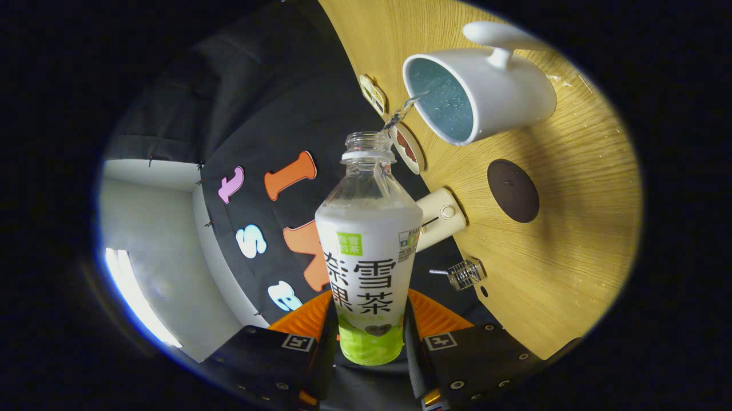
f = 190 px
Measure the surface at (338, 115) to the surface at (419, 179), straight line.
Just about 503 mm.
Measure the dark round coaster near (513, 190) to the surface at (242, 220), straight line.
Just about 1181 mm.
Measure the metal pin near (464, 274) to the cream cylinder near (439, 217), straight line.
Just about 233 mm.
Measure the white cup near (486, 94) to the black booth wall near (257, 131), straight line.
Just about 1201 mm.
Measure the surface at (375, 193) to the surface at (481, 170), straight line.
Just about 211 mm.
Measure the surface at (306, 96) to the surface at (528, 238), straight line.
Just about 1127 mm.
Check the photo: how much farther is the black booth wall near (257, 131) than the cream cylinder near (439, 217)?
Just about 486 mm.
Depth estimate for the dark round coaster near (513, 190), please.
Approximately 167 mm.
